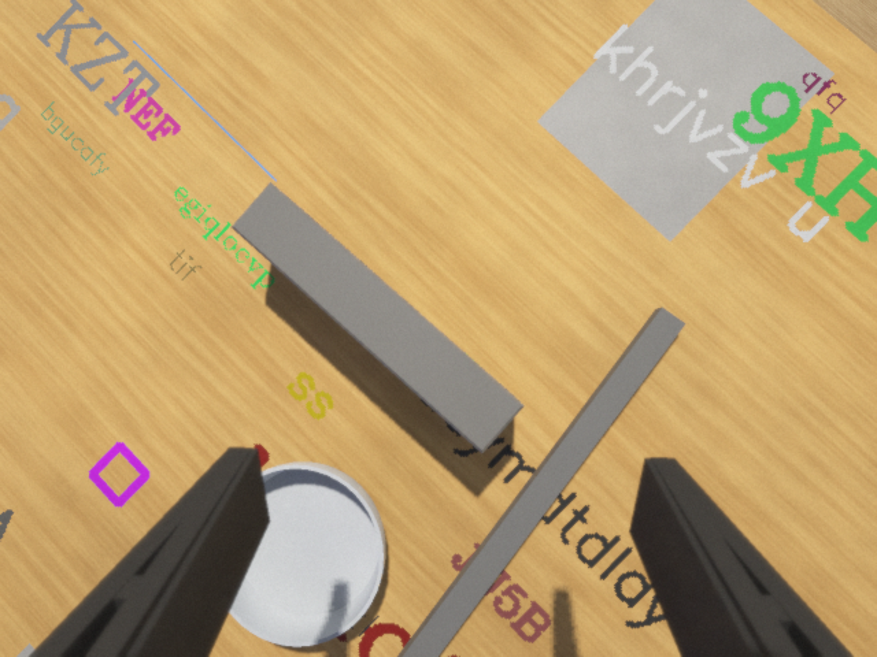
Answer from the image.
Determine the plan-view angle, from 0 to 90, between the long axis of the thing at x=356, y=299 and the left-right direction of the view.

42 degrees

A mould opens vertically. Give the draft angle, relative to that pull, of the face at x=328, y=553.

90 degrees

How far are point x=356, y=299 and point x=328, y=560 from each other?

92 mm

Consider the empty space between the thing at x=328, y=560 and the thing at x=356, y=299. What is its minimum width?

38 mm

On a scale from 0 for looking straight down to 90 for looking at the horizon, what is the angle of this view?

5 degrees

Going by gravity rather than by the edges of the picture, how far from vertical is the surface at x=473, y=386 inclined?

90 degrees

